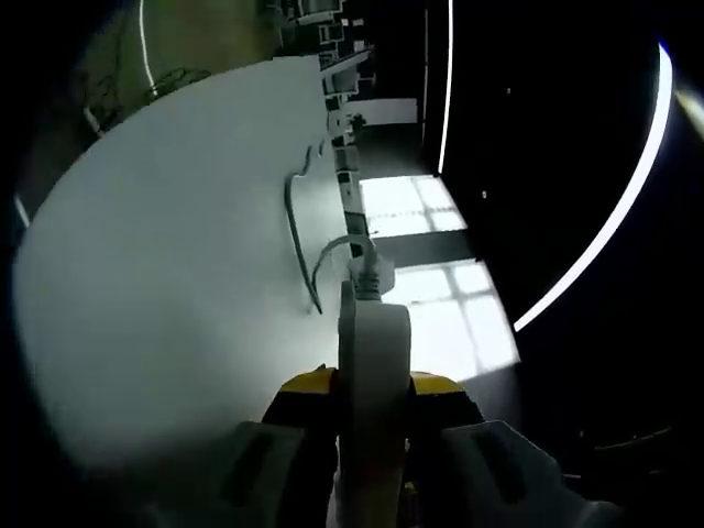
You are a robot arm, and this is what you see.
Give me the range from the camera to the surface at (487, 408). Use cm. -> approximately 212.1 cm
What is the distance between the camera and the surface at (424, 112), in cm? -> approximately 454.1 cm
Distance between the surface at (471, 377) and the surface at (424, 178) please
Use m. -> approximately 3.971 m
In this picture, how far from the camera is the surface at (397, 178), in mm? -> approximately 4690 mm
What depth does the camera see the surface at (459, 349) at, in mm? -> approximately 2599 mm
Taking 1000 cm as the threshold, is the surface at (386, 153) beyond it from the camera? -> no
